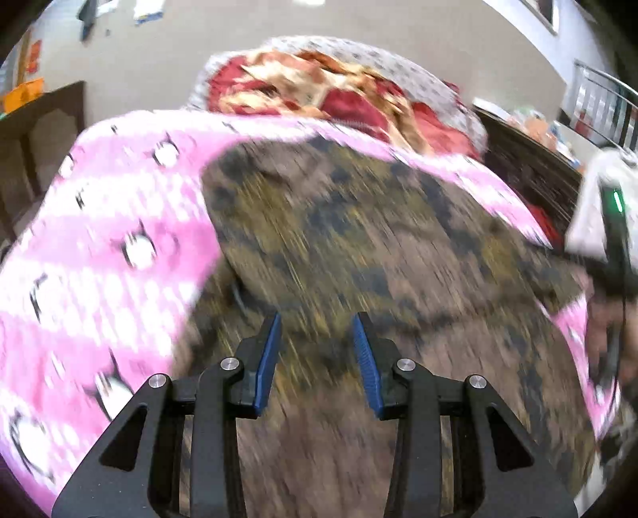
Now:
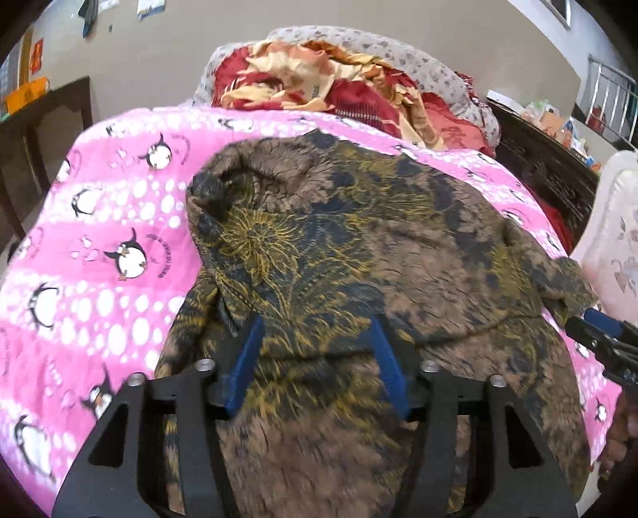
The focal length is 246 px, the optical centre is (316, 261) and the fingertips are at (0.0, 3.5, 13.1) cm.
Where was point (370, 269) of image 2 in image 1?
[374, 258]
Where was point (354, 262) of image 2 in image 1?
[359, 251]
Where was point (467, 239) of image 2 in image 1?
[460, 234]
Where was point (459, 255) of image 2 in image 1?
[453, 247]
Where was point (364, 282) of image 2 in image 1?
[370, 269]
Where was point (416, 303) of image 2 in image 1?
[417, 287]
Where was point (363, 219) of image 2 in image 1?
[364, 214]
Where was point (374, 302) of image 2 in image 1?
[380, 287]
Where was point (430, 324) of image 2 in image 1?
[431, 306]
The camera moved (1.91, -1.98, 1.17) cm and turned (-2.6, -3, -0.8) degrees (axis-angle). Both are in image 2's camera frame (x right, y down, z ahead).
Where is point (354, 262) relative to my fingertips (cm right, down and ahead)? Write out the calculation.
In image 1: (359, 251)
Lens distortion: small
Without the rotation = (359, 251) rotated by (2.6, 3, 0.8) degrees = (373, 240)
Disparity in y = 240 − 262 = -22 px
Pixels from centre = 240 − 261 = -21 px
Depth = (focal length × move down − pixels from centre × move ahead) ÷ disparity = (246 × (-1.98) − (-21) × 1.17) ÷ (-22) = (-487.08 − (-24.57)) ÷ (-22) = -462.51 ÷ (-22) = 21.0 cm
Right of the camera = (x − centre x) × depth ÷ focal length = (354 − 316) × 21.0 ÷ 246 = 3.2 cm
Down from the camera = (y − centre y) × depth ÷ focal length = (262 − 261) × 21.0 ÷ 246 = 0.1 cm
From the fingertips = (right, down, depth) − fingertips = (3.2, 0.1, 21.0) − (0.0, 3.5, 13.1) = (3.2, -3.4, 7.9) cm
Between the fingers? no
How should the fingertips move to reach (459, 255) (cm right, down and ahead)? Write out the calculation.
In image 1: (453, 247)
Lens distortion: noticeable, but triangulation still works here
Without the rotation = (453, 247) rotated by (2.6, 3, 0.8) degrees = (471, 237)
Disparity in y = 237 − 255 = -18 px
Pixels from centre = 237 − 261 = -24 px
Depth = (focal length × move down − pixels from centre × move ahead) ÷ disparity = (246 × (-1.98) − (-24) × 1.17) ÷ (-18) = (-487.08 − (-28.08)) ÷ (-18) = -459 ÷ (-18) = 25.5 cm
Right of the camera ≈ 17.0 cm
Down from the camera ≈ -0.7 cm
From the fingertips = (right, down, depth) − fingertips = (17.0, -0.7, 25.5) − (0.0, 3.5, 13.1) = (17.0, -4.2, 12.4) cm
Between the fingers? no
